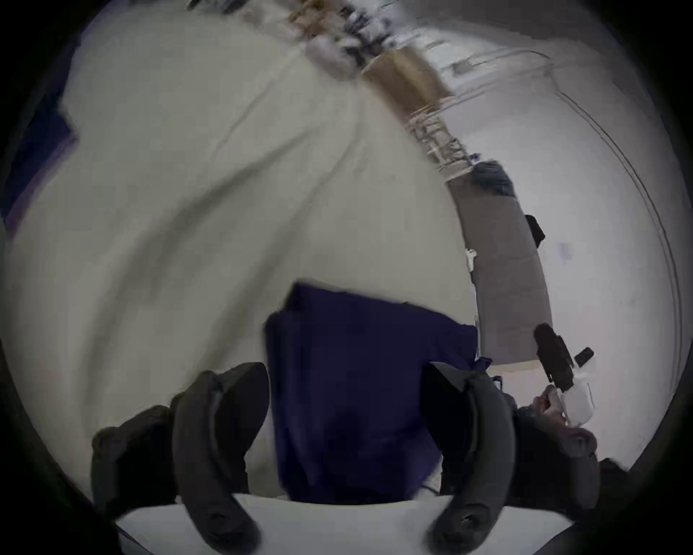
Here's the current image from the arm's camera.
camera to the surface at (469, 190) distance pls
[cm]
Looks like 101.9cm.

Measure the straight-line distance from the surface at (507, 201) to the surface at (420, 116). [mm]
Somewhere around 825mm.

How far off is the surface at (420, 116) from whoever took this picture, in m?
About 1.081m.

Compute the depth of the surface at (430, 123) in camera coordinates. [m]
About 2.306m from the camera.

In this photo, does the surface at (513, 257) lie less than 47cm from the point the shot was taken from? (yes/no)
no

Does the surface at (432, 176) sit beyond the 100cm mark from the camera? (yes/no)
no

